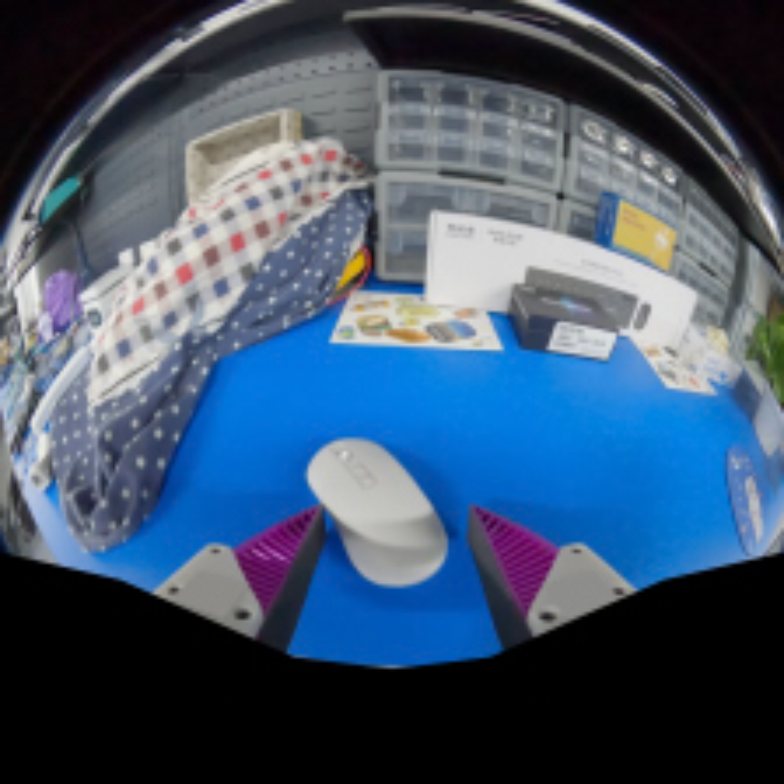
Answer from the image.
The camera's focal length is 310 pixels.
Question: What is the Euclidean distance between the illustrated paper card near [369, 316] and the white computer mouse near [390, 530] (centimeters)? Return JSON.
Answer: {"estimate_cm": 30.5}

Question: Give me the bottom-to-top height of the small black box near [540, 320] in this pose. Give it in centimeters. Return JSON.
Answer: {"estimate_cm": 5.3}

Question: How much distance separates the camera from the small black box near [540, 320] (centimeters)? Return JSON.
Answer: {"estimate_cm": 33.0}

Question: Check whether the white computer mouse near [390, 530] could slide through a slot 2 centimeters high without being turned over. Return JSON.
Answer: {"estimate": false}

